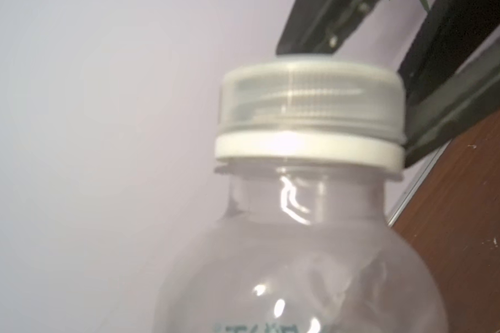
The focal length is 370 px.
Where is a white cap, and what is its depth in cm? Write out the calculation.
Position in the image: (302, 106)
Edge pixels: (309, 159), (316, 54)
Size in pixels = sqrt((316 - 309)**2 + (159 - 54)**2) = 105 px
Real size ~ 1.7 cm
Distance from the camera = focal length * real size / size in pixels = 370 * 1.7 / 105 = 6.0 cm
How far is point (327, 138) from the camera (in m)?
0.065
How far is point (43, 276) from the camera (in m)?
0.523
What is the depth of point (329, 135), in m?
0.065
